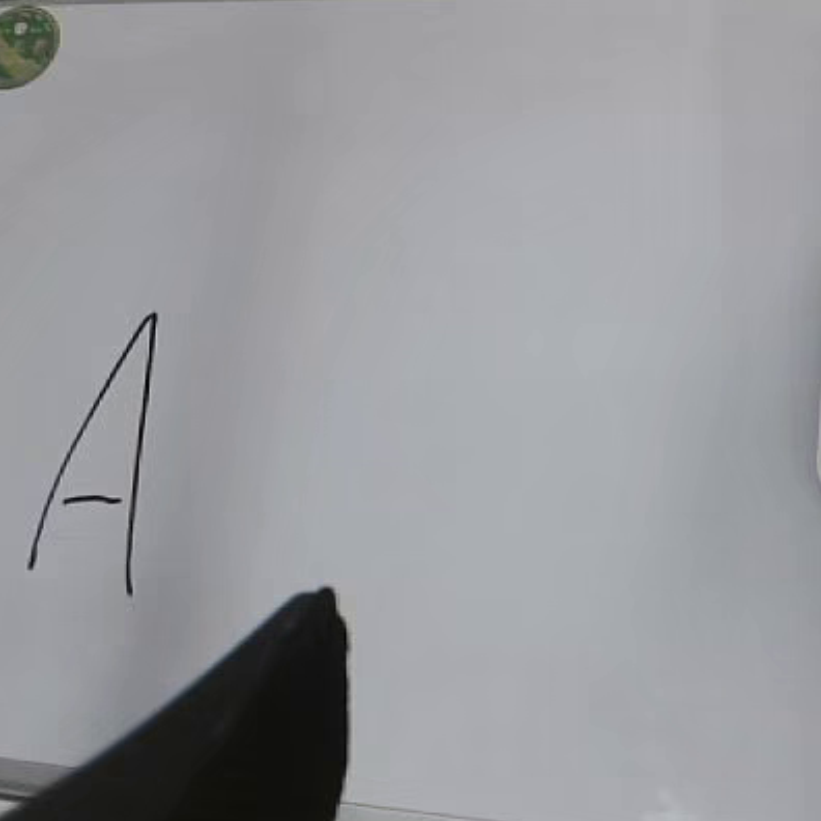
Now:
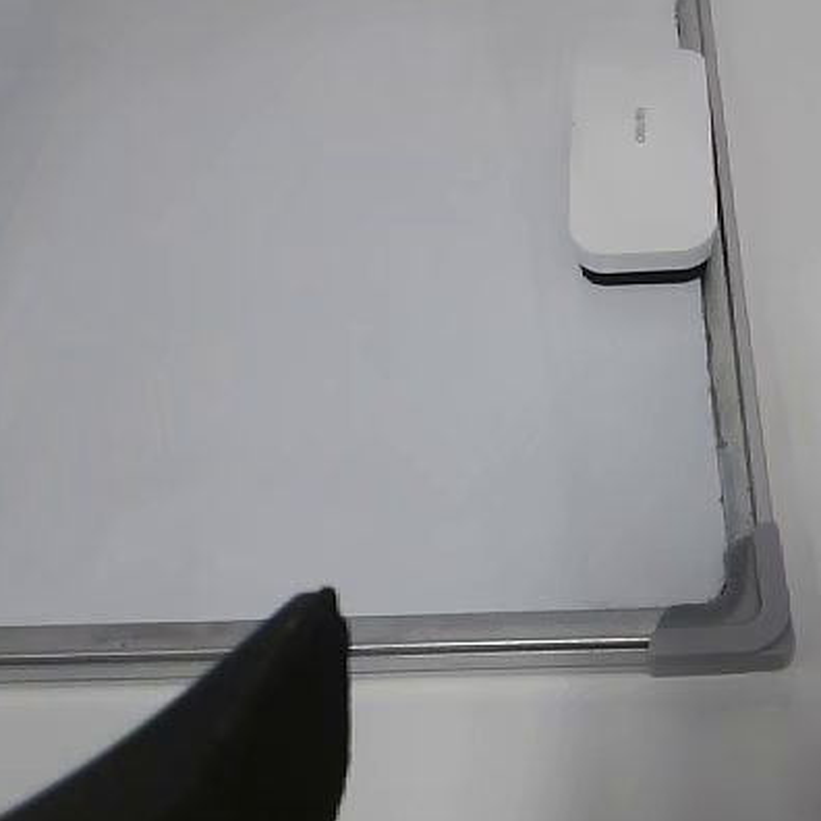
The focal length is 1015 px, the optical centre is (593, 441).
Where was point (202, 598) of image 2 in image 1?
[493, 798]
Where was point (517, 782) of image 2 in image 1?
out of view
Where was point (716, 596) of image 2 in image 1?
out of view
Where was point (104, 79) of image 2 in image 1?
[347, 167]
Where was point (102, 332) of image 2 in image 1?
[383, 502]
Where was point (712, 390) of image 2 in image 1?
out of view
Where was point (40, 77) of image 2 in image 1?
[284, 157]
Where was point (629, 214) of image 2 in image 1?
out of view
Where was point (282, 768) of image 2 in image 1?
on the gripper
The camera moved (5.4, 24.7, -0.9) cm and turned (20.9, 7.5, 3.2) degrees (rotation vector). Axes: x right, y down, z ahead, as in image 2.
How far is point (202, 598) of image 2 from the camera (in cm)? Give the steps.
Same point in image 1: (493, 798)
Lens distortion: small
Corrected for the turn = (493, 798) rotated by (-20.9, -7.5, -3.2) degrees = (351, 1330)
Disparity in y = 1330 - 598 = 732 px
Pixels from centre = 1330 - 441 = 889 px
Depth = (focal length * move down - pixels from centre * move ahead) / disparity = (1015 * 24.7 - 889 * (-0.9)) / 732 = (25070.5 - (-800.1)) / 732 = 25870.6 / 732 = 35.3 cm
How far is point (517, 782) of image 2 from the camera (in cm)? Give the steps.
Same point in image 1: out of view, so can't triangulate
Depth ≈ 31.8 cm
